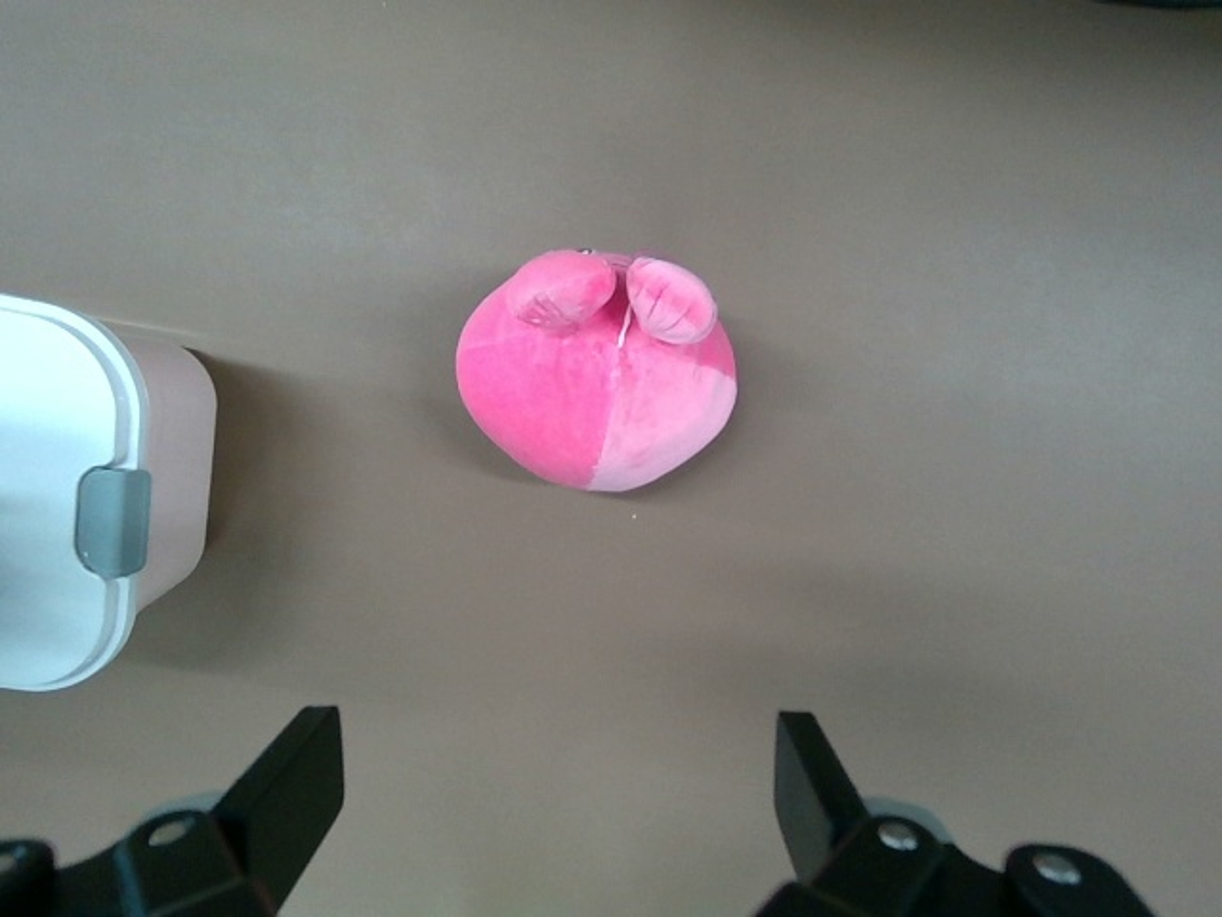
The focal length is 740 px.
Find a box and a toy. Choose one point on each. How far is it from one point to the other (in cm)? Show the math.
Box: pixel (60, 497), depth ≈ 42.6 cm
Toy: pixel (596, 383), depth ≈ 43.6 cm
Offset across the image ≈ 31.9 cm
Depth offset = 43.6 - 42.6 = 1.0 cm
Total distance = √(offset across the image² + depth offset²) = √(31.9² + 1.0²) = 31.9 cm
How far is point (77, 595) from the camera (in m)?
0.43
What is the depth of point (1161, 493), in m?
0.58
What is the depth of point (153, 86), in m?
0.54
